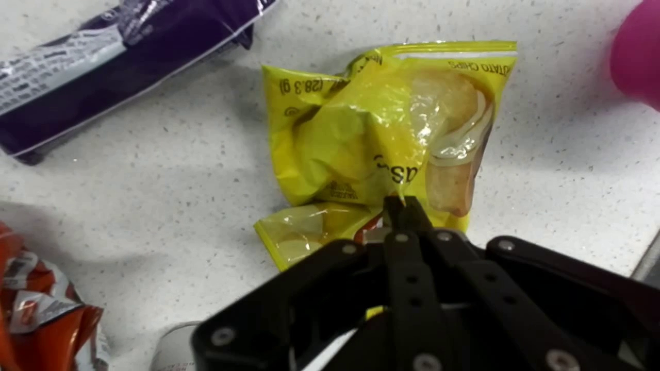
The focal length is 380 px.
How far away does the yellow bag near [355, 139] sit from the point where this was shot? 160 millimetres
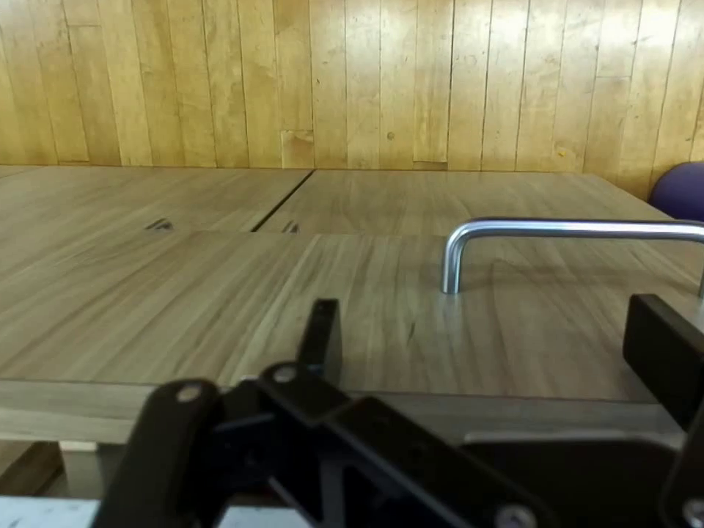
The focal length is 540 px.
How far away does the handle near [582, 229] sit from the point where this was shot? 226 millimetres
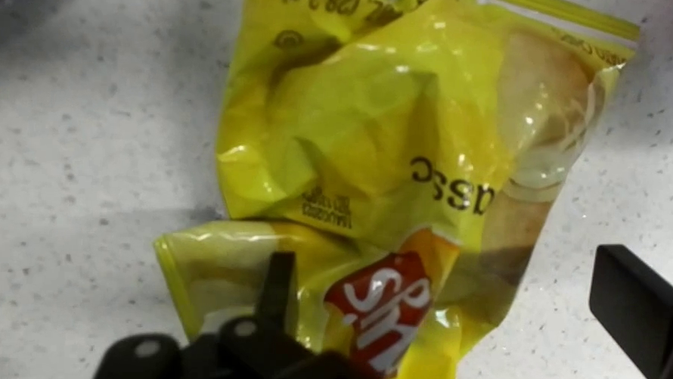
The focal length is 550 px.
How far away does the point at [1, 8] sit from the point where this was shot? 142 millimetres
